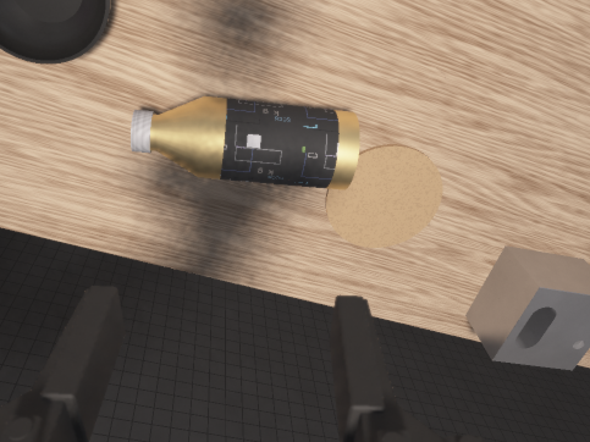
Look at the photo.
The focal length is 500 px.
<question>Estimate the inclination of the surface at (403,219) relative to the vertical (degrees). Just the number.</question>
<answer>90</answer>
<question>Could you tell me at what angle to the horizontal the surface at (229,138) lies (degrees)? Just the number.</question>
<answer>25</answer>
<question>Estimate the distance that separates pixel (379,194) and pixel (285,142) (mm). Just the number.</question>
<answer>127</answer>
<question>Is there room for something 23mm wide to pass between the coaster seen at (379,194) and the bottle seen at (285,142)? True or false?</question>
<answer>False.</answer>
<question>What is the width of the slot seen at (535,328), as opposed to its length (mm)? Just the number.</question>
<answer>24</answer>
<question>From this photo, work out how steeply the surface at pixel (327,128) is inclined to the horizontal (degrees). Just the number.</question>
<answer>53</answer>
